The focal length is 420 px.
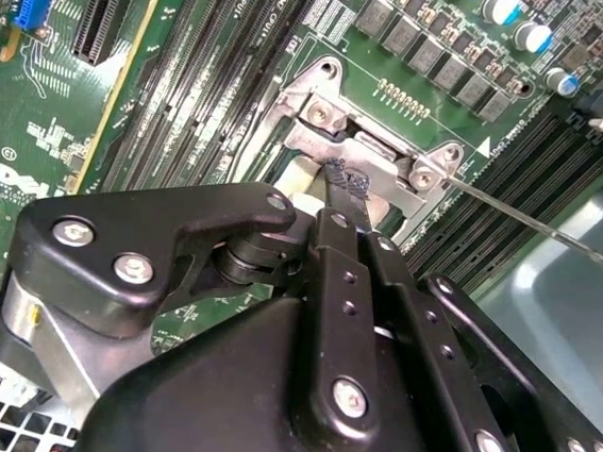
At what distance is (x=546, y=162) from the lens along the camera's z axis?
157 mm

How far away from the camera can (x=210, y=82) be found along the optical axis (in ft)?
0.458

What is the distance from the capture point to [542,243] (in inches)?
7.09

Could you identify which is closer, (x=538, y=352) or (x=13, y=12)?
(x=13, y=12)

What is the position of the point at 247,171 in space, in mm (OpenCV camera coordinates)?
(-20, -20, 157)

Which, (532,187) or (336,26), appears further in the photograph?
(532,187)

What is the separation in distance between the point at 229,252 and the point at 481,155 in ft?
0.344

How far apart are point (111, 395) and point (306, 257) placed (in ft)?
0.201

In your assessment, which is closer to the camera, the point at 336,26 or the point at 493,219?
the point at 336,26

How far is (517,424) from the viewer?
0.092 m

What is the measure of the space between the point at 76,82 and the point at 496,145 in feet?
0.493

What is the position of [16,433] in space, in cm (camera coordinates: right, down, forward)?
(-15.9, 11.5, 23.3)

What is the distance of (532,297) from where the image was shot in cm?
17.7

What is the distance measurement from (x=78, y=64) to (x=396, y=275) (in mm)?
121

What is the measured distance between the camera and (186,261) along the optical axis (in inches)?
3.67

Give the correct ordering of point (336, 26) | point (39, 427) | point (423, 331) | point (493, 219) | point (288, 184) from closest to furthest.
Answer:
point (423, 331) < point (336, 26) < point (288, 184) < point (493, 219) < point (39, 427)

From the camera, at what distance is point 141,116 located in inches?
5.68

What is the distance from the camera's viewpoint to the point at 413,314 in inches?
3.61

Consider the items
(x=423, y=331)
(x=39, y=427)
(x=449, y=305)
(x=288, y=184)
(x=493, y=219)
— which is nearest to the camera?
(x=423, y=331)

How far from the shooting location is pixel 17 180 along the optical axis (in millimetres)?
159

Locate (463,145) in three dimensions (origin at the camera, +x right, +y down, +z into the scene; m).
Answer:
(0.060, -0.030, 0.156)

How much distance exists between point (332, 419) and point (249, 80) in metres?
0.113

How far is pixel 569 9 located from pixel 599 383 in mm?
123
